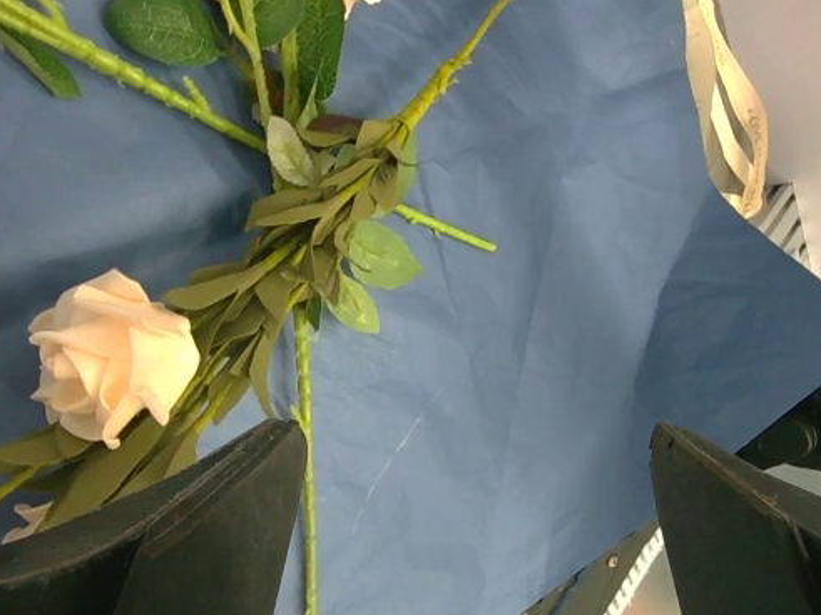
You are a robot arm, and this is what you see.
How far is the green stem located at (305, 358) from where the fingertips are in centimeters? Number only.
16.0
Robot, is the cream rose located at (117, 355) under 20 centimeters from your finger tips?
yes
